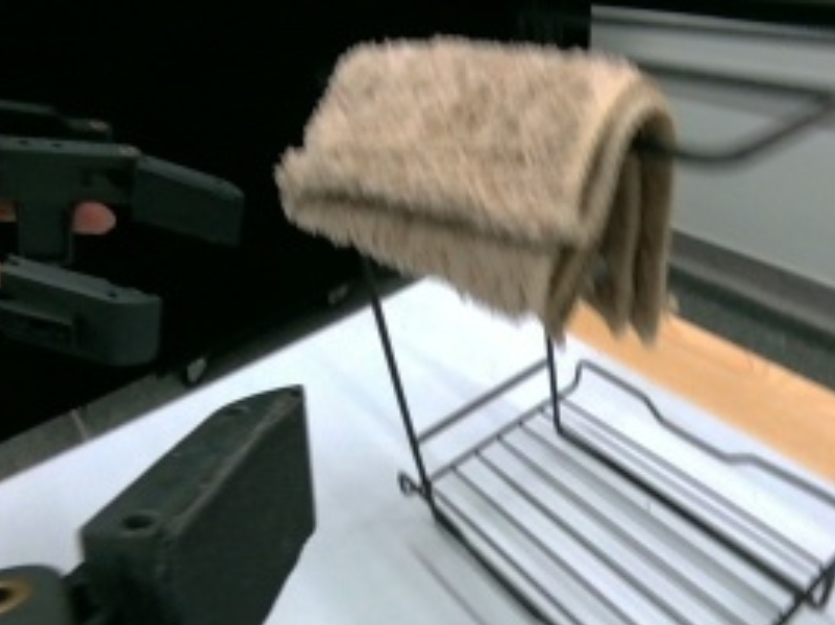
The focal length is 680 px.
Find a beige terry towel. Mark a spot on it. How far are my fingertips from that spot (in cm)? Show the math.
Where the fingertips would meet: at (571, 414), depth ≈ 11.2 cm
Beige terry towel: at (467, 170), depth ≈ 16.6 cm
Forward = object depth - fingertip depth = 16.6 - 11.2 = 5.4 cm
Right of the fingertips ≈ -2.1 cm
Down from the fingertips ≈ -5.7 cm
Distance = sqrt(forward^2 + right^2 + down^2) = sqrt(5.4^2 + (-2.1)^2 + (-5.7)^2) = 8.1 cm
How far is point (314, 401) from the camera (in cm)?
52.7
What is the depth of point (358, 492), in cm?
44.6
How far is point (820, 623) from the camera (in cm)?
33.9
